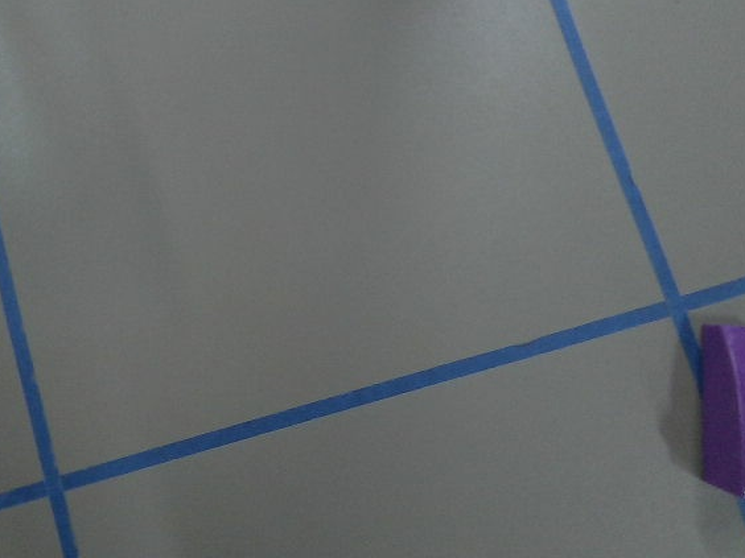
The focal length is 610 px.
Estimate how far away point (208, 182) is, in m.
0.401
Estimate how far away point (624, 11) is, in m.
0.404
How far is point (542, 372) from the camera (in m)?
0.379
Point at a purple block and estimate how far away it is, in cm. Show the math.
Pixel: (727, 346)
Opposite edges: (726, 326), (726, 490)
Apparent size = 490 − 326 = 164 px
Physical size ≈ 9.2 cm
Depth = focal length × physical size / apparent size = 610 × 9.2 / 164 = 34.2 cm
